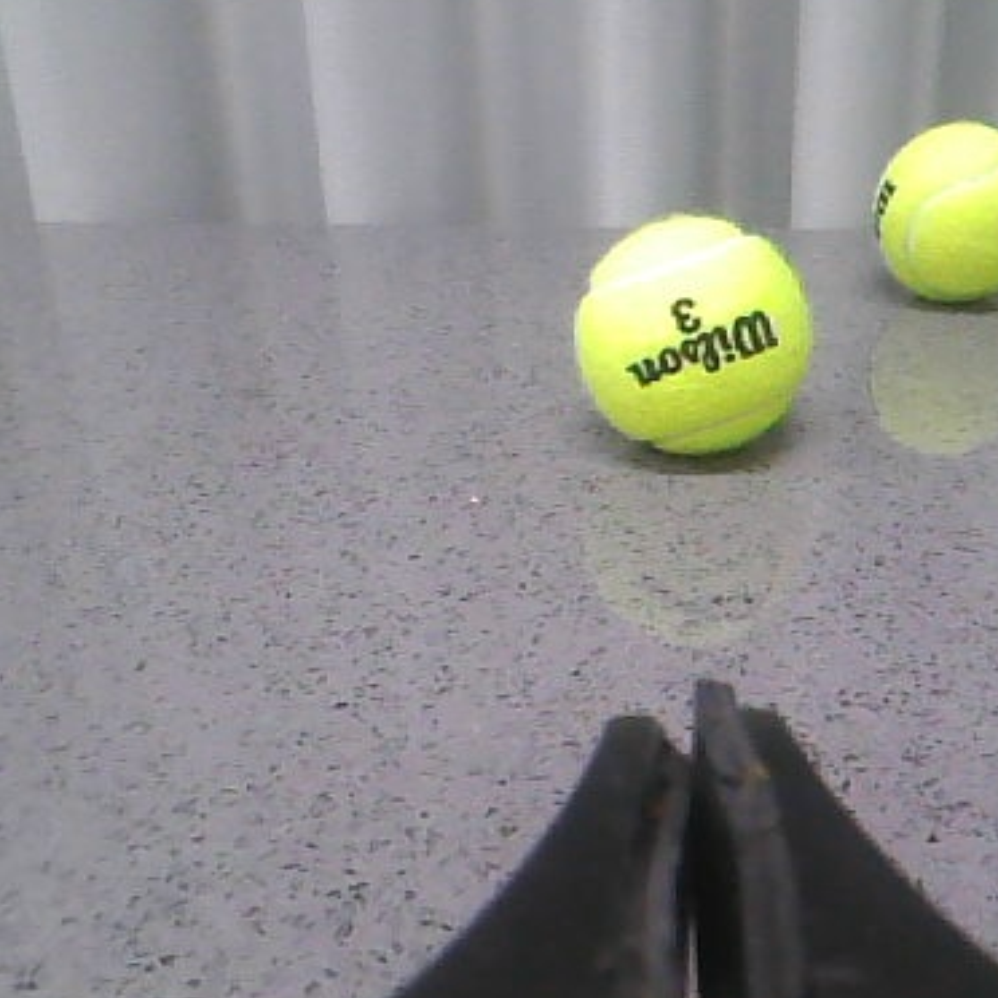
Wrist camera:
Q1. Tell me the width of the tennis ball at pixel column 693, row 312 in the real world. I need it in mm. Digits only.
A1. 67

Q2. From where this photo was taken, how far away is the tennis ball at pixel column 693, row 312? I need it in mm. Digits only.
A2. 358

